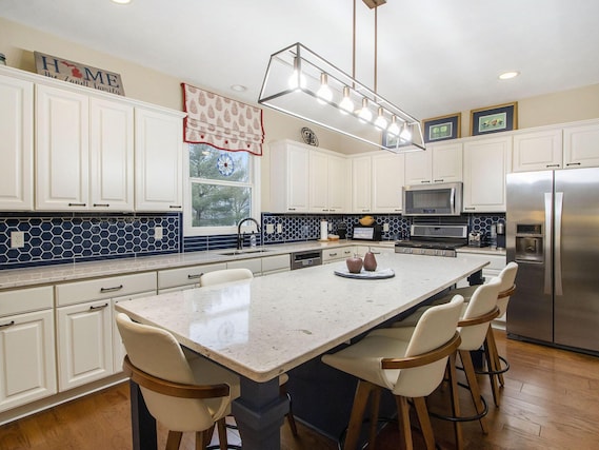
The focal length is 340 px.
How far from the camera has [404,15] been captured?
2.33 metres

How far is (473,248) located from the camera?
3.98 m

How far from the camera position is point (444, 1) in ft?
7.20

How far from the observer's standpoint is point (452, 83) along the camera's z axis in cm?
352

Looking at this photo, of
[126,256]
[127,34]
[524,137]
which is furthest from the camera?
[524,137]

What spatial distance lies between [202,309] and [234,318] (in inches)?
7.7

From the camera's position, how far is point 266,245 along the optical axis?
427 centimetres

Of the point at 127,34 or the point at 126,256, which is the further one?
the point at 126,256

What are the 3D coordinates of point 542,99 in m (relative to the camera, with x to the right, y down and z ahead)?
(2.73, -1.41, 3.87)

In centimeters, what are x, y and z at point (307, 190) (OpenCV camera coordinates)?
(11, -45, 444)

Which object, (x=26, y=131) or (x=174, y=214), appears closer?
(x=26, y=131)

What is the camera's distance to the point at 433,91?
372 centimetres

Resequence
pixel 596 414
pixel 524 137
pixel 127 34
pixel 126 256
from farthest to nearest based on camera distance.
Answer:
1. pixel 524 137
2. pixel 126 256
3. pixel 127 34
4. pixel 596 414

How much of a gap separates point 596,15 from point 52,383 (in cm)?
430

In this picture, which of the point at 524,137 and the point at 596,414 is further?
the point at 524,137

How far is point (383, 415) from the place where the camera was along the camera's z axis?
1.98 m

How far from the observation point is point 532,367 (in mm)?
2805

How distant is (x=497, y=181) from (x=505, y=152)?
331mm

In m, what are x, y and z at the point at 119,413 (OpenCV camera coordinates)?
(-1.14, 1.19, 2.14)

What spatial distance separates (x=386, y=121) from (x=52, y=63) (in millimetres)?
2454

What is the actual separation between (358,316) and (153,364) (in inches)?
28.1

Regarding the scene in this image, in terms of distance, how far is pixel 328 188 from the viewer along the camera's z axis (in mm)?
4796

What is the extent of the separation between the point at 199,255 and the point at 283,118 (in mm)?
2230
